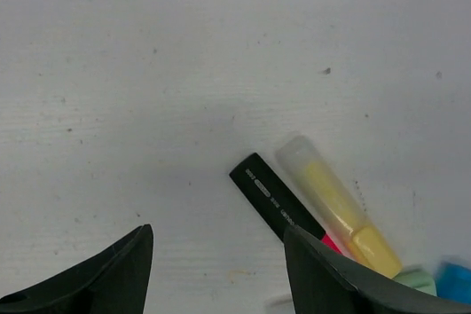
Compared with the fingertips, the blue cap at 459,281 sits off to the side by one hundred sixty-seven millimetres right.
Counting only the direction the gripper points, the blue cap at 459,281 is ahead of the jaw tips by fourteen millimetres.
